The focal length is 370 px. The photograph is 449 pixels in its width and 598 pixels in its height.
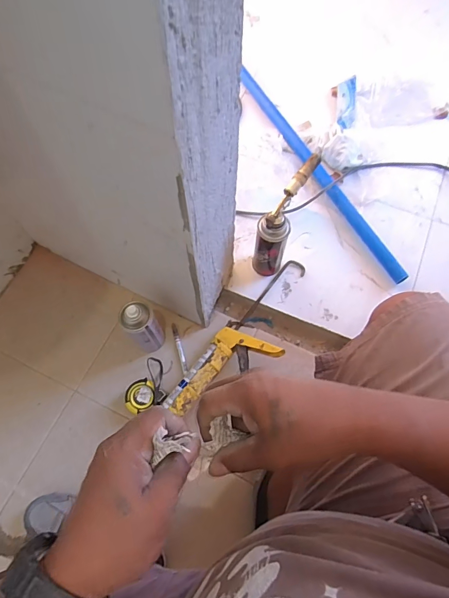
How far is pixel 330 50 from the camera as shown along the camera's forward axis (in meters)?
1.199

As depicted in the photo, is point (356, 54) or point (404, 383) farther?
point (356, 54)

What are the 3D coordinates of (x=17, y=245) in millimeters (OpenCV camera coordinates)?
(-486, -125, 872)

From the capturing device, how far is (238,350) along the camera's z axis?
0.775 metres

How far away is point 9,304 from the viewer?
2.849 ft

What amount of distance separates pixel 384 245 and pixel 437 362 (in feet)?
1.612

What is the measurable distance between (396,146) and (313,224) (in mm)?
349

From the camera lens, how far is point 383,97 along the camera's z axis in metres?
1.078

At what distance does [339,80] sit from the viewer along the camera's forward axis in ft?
3.660

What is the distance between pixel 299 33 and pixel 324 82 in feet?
0.876

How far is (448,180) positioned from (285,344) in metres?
0.625

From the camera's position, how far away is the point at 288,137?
100.7 cm

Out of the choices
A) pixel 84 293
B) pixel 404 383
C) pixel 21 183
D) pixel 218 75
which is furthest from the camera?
pixel 84 293

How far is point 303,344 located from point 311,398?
0.575 m

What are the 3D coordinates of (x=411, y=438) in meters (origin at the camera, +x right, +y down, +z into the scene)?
(0.136, 0.101, 0.269)

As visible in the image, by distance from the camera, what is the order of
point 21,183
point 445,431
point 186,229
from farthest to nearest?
1. point 21,183
2. point 186,229
3. point 445,431

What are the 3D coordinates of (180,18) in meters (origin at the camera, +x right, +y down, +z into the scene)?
(-0.032, -0.206, 0.272)

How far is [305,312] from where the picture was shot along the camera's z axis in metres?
0.835

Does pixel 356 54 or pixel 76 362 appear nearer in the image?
pixel 76 362

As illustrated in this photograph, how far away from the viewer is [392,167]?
0.987 meters

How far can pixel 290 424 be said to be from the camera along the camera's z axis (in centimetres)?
28.2

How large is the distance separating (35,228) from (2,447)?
1.614 ft

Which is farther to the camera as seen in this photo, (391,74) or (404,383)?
(391,74)
